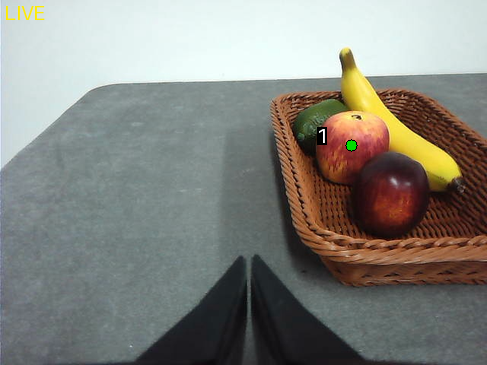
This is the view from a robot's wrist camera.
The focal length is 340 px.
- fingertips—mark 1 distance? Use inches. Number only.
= 9
